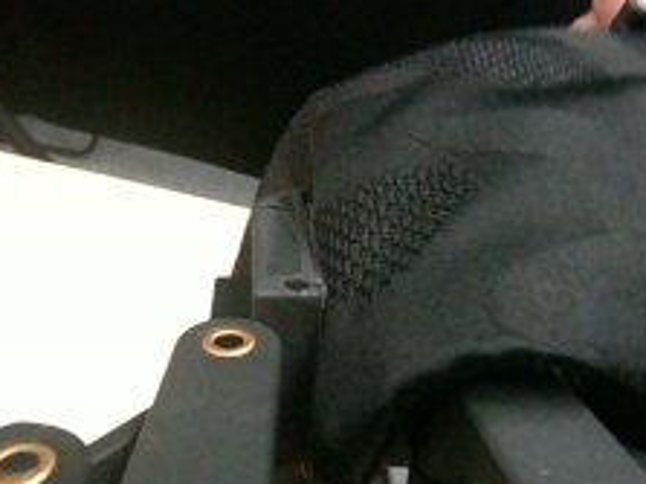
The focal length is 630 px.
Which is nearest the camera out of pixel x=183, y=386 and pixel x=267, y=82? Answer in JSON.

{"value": "pixel x=183, y=386"}

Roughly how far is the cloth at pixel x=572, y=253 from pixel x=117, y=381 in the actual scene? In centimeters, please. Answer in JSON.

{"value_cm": 34.8}

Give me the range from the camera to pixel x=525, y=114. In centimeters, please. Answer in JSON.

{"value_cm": 8.5}

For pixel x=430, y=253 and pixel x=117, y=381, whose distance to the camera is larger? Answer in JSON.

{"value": "pixel x=117, y=381"}

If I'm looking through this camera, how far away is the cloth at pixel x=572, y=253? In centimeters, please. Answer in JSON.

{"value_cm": 7.7}

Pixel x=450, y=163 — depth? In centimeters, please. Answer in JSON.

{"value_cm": 8.5}

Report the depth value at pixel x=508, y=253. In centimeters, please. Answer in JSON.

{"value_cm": 7.7}

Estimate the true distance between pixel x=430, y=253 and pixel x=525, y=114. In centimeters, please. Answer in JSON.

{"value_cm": 2.3}

